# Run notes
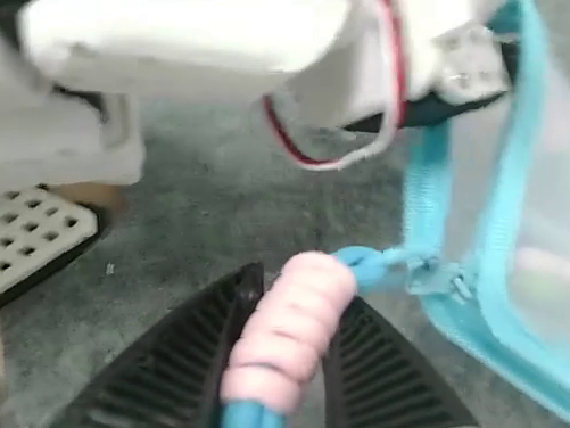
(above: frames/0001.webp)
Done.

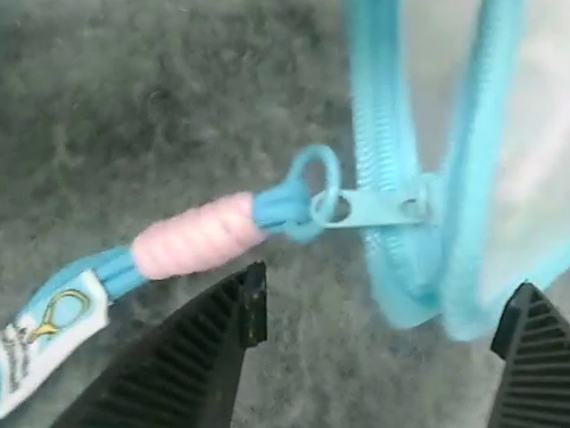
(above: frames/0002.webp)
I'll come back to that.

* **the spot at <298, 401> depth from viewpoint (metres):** 0.187
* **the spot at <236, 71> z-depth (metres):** 0.176
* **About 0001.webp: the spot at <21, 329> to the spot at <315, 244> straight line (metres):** 0.142
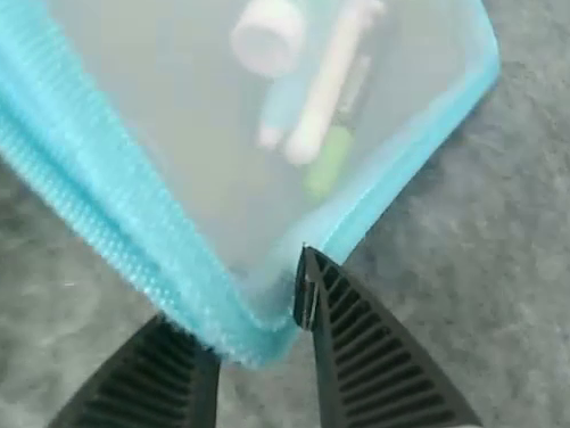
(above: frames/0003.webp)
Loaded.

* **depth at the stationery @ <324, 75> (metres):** 0.159
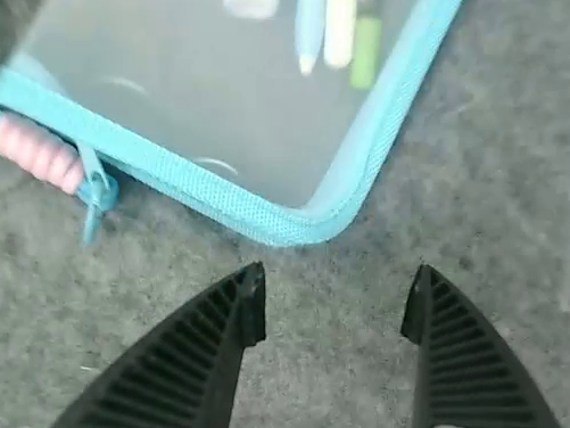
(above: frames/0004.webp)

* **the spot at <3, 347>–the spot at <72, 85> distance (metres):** 0.095
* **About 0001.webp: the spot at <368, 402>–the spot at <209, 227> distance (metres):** 0.181
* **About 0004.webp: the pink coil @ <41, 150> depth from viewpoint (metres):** 0.178
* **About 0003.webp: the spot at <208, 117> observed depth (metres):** 0.127
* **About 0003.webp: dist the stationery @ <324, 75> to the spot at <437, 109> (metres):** 0.057
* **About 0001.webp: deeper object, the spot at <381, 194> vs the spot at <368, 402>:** spot at <381, 194>
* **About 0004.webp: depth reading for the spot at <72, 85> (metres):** 0.186
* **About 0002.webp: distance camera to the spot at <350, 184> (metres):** 0.190
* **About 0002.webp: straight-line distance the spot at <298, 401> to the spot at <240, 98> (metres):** 0.110
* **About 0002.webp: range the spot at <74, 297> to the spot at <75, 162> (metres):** 0.042
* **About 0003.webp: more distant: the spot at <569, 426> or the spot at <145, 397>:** spot at <569, 426>
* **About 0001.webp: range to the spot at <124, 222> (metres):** 0.254
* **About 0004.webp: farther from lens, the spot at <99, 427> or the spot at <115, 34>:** spot at <115, 34>
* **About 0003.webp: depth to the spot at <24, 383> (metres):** 0.176
